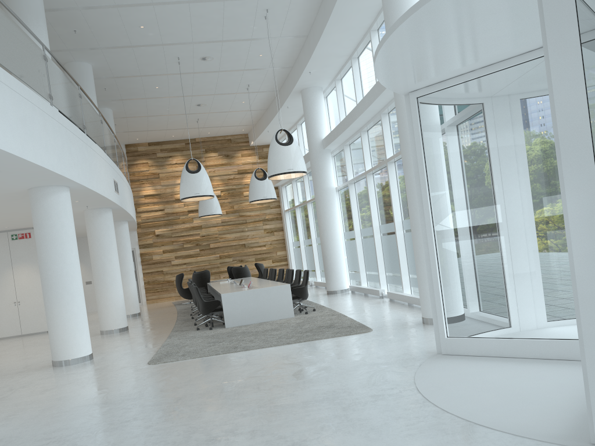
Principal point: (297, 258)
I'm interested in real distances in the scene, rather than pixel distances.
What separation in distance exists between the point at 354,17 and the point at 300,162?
323cm

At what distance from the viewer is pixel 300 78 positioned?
1425 cm

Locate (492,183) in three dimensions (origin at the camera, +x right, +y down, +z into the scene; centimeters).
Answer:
(210, -81, 555)

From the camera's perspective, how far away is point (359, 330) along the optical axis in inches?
334

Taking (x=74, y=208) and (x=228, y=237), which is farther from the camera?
(x=228, y=237)

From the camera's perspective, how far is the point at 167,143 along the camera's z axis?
21659 millimetres

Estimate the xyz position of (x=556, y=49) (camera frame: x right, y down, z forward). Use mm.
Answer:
(1553, -1252, 3085)

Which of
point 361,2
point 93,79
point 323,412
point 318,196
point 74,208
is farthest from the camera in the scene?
point 318,196

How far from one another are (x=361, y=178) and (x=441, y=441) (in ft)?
35.3

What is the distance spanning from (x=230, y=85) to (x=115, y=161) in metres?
4.50

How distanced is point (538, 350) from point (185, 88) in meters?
13.2

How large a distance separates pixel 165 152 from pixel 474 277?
18175mm

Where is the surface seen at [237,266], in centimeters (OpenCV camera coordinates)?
(-238, 33, 2061)

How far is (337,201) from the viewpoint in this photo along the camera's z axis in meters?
16.2

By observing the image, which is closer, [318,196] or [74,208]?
[74,208]

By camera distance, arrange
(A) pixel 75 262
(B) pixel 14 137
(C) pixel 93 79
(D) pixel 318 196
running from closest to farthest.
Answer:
(B) pixel 14 137, (A) pixel 75 262, (C) pixel 93 79, (D) pixel 318 196

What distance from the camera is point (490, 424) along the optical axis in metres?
3.80

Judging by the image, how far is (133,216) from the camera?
16.4 metres

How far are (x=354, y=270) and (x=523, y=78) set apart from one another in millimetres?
10654

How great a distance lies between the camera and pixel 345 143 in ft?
47.3

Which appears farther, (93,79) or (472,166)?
(93,79)

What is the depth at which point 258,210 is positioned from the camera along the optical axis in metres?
22.3

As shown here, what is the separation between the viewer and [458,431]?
3765 millimetres
